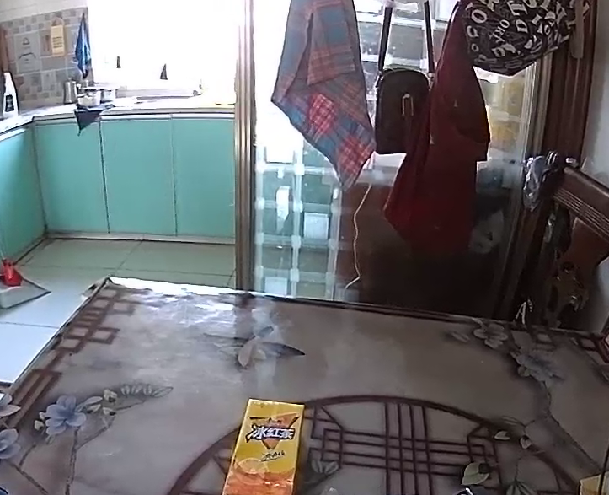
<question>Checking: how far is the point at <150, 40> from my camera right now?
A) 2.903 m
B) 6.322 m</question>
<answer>A)</answer>
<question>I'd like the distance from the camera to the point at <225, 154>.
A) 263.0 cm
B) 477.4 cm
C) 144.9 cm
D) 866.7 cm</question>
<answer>A)</answer>
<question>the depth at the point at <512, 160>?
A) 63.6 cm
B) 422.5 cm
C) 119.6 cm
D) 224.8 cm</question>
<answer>C)</answer>
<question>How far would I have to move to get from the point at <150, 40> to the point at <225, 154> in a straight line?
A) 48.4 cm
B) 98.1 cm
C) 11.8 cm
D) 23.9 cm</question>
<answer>B)</answer>
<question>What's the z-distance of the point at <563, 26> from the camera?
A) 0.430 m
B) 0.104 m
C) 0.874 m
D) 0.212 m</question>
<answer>C)</answer>
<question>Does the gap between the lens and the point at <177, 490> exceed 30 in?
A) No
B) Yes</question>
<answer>A)</answer>
